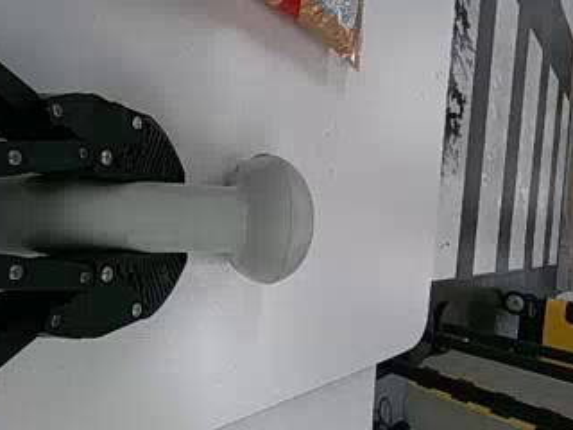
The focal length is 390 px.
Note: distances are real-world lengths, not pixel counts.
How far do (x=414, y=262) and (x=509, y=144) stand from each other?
130.02 inches

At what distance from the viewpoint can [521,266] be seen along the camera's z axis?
373.0 centimetres

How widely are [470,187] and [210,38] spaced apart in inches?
105.78

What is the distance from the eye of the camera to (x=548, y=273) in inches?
186.94

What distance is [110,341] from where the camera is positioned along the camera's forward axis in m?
0.203

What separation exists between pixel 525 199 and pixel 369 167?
397.5 cm

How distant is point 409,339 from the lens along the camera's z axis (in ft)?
1.460

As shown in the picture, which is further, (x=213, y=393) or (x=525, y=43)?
(x=525, y=43)

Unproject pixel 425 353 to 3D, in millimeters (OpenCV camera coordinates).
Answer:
(774, 774, 2124)

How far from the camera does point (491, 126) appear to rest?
2.820 m

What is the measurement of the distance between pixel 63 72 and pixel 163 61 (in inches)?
2.01

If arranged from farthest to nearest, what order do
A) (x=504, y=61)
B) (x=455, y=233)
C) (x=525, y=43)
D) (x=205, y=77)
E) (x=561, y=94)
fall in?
(x=561, y=94) → (x=525, y=43) → (x=504, y=61) → (x=455, y=233) → (x=205, y=77)

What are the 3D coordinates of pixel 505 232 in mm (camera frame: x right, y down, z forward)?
(1895, 148, 3250)

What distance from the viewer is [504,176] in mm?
3120

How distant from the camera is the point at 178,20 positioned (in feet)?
0.707

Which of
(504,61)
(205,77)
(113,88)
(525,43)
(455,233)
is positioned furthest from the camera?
(525,43)

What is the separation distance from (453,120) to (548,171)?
2887 mm

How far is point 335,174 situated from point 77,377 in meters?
0.223

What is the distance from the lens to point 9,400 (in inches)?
6.83

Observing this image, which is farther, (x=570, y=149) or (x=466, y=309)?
(x=570, y=149)

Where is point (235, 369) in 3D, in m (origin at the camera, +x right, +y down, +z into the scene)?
(-0.034, 0.104, 0.264)

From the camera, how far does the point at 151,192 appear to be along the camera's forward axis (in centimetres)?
18.9
